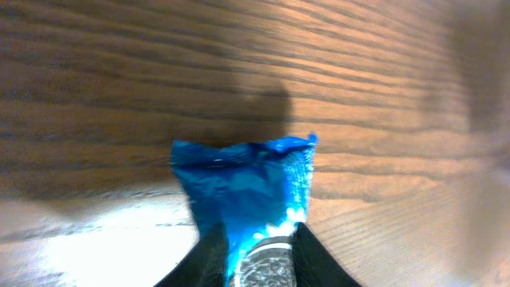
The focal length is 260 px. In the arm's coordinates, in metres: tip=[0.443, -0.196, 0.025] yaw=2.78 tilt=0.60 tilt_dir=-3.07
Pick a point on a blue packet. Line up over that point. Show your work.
Blue packet: pixel (245, 180)
Spot straight below the gripper: (254, 235)
Gap right in the image ≈ 0.001 m
Gap up in the image ≈ 0.019 m
Image right, in the arm's axes = (cos(yaw), sin(yaw)) = (cos(2.78), sin(2.78)) = (-0.935, 0.354)
Image up, in the arm's axes = (-sin(yaw), cos(yaw)) = (-0.354, -0.935)
Move = gap right · image right + gap up · image up = 0.001 · (-0.935, 0.354) + 0.019 · (-0.354, -0.935) = (-0.008, -0.017) m
New position = tip + move = (0.443, -0.196) + (-0.008, -0.017) = (0.435, -0.213) m
Length of the move = √((-0.008)² + (-0.017)²) = 0.019 m
Lined up to begin with (within 0.02 m)? 0.019 < 0.02, so yes
